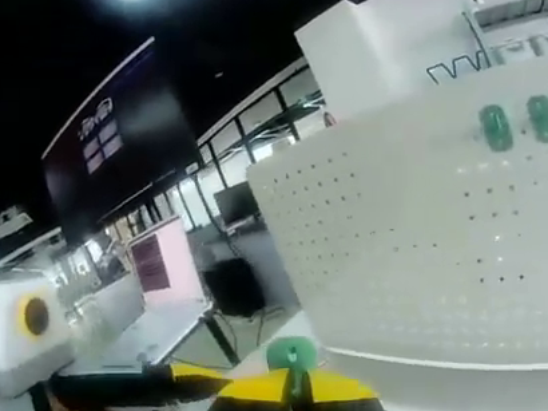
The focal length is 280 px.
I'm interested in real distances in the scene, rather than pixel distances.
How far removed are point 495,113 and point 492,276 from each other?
0.177 metres

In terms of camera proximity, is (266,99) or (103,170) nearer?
(103,170)

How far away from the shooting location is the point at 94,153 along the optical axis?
63.7 centimetres

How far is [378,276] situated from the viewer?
0.354 meters

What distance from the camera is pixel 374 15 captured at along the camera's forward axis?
7.389 feet

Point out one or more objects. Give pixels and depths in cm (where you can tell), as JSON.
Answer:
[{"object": "seated hooks", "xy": [537, 119]}, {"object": "board", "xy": [489, 242], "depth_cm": 23.4}]

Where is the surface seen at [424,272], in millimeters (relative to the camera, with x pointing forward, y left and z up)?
(303, -183, -78)

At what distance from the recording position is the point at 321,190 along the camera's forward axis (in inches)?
14.78

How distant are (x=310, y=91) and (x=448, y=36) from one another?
6.913 ft

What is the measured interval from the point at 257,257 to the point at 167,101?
7.452 ft

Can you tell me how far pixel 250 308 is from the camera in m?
2.638

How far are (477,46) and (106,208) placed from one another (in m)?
2.812

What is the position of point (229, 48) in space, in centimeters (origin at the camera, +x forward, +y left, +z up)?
(281.3, 52.2, 176.9)

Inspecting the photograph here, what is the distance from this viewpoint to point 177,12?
194.3cm

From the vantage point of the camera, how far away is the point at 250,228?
9.403 feet

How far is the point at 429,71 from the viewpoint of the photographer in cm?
211.6

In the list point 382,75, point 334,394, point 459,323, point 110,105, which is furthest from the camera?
point 382,75

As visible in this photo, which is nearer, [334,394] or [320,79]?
[334,394]
